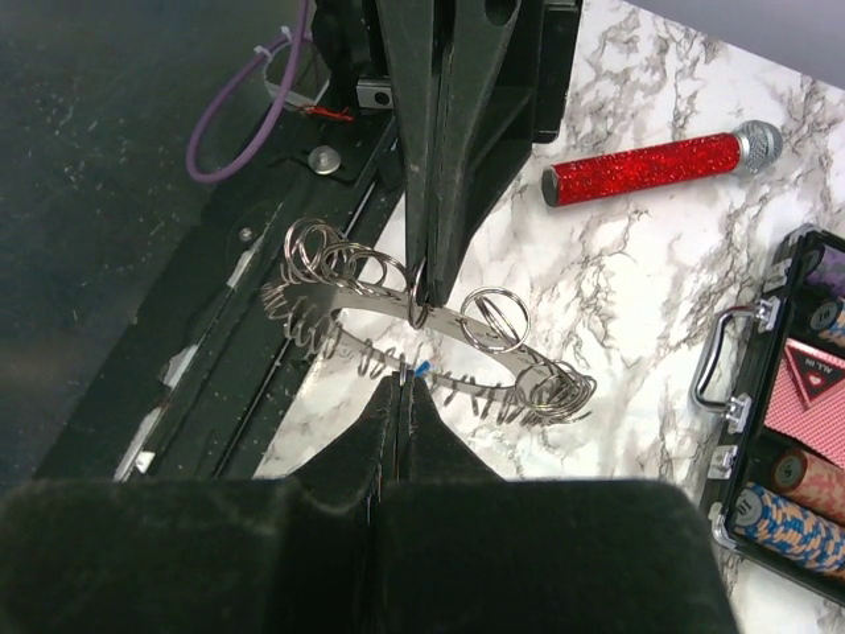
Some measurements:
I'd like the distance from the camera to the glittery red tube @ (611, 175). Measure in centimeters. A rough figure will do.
The glittery red tube @ (611, 175) is at a depth of 47cm.
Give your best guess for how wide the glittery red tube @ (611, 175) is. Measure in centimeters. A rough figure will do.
The glittery red tube @ (611, 175) is approximately 3cm in width.
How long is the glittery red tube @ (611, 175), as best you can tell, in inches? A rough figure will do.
The estimate for the length of the glittery red tube @ (611, 175) is 8in.
